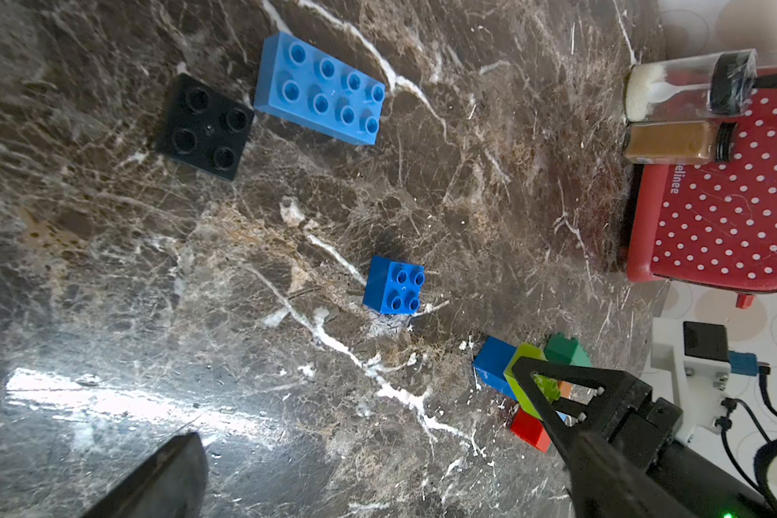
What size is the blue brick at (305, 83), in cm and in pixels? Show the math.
Real size ≈ 6.6 cm
Edges: (260, 67), (381, 111)
Size in pixels = √((381 - 260)² + (111 - 67)²) = 129 px
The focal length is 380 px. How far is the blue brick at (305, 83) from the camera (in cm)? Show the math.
Depth = focal length · real size / size in pixels = 380 · 6.6 / 129 = 19.4 cm
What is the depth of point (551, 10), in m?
0.337
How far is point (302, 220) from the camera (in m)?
0.212
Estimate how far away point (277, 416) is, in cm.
22.4
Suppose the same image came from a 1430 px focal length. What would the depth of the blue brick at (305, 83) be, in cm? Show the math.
Depth = focal length · real size / size in pixels = 1430 · 6.6 / 129 = 73.2 cm
